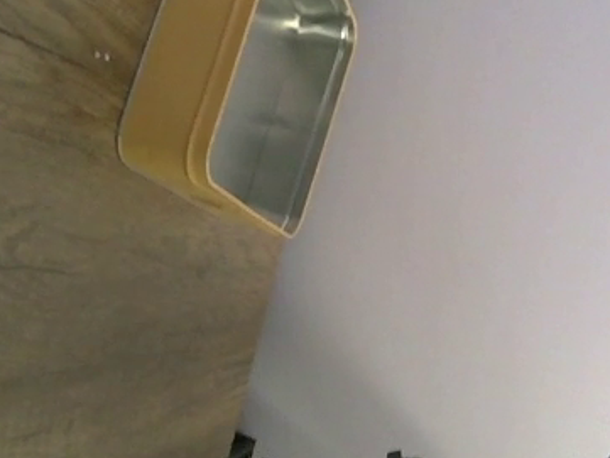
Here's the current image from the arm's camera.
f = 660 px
The image puts the surface at column 17, row 164 at a depth of 12.3 inches.
The image puts the surface at column 7, row 58 at a depth of 11.5 inches.
The image puts the surface at column 90, row 130 at a depth of 14.0 inches.
The image puts the surface at column 438, row 389 at a depth of 26.3 inches.
The image puts the surface at column 418, row 115 at a depth of 27.2 inches.
